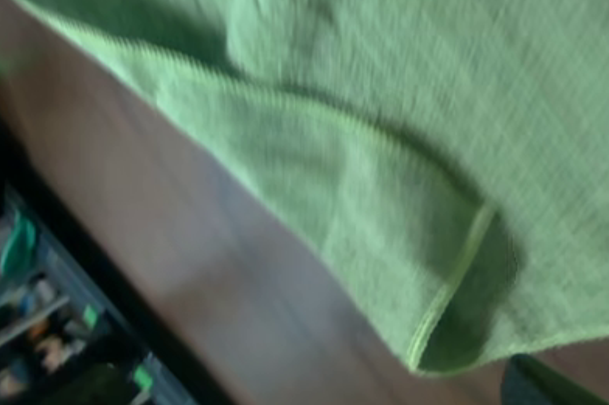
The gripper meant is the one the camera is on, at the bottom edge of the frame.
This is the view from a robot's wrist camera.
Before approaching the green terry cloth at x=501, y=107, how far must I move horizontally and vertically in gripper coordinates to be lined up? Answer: 2.4 in to the right, 1.4 in up
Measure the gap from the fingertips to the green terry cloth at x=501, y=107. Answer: 4.4 in
